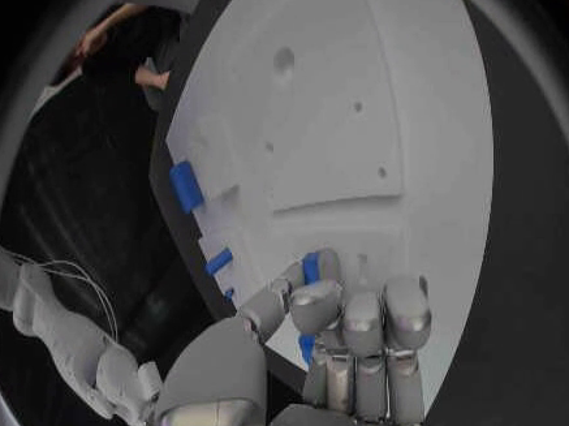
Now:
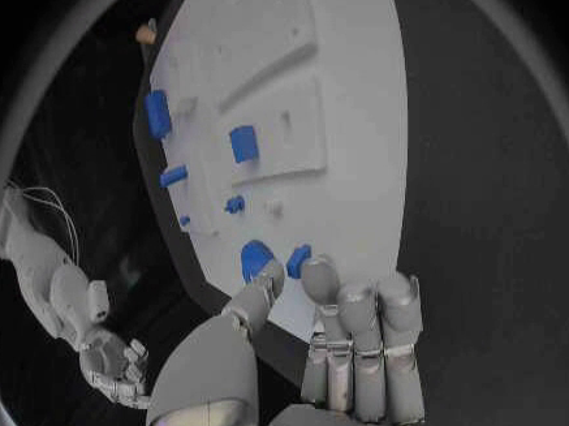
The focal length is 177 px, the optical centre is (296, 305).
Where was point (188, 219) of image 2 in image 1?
[232, 290]
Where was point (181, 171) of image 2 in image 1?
[225, 254]
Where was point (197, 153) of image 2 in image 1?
[243, 241]
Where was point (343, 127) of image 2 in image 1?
[415, 278]
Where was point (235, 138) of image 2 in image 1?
[309, 275]
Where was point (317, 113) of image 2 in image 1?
[395, 269]
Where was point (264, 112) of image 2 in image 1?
[336, 245]
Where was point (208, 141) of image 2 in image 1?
[259, 237]
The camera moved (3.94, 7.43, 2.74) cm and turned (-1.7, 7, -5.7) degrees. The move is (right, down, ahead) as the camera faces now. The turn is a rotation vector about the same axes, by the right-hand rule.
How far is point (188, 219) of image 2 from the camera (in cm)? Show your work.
Match in image 1: (232, 290)
Lens distortion: too large to triangulate
Depth ≈ 24.0 cm
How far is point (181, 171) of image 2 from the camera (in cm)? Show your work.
Match in image 1: (225, 254)
Lens distortion: too large to triangulate
Depth ≈ 17.7 cm
